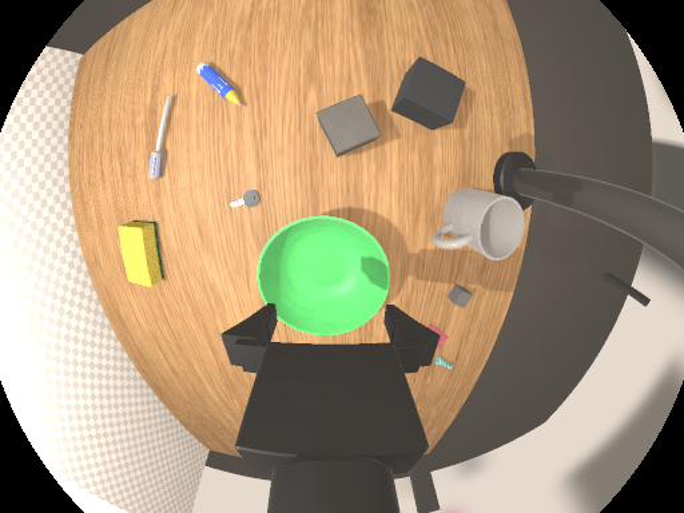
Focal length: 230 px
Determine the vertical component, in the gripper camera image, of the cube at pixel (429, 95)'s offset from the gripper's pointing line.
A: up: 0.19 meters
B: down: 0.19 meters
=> A
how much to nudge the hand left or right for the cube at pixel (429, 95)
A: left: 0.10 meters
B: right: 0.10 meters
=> B
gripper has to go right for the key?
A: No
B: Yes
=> A
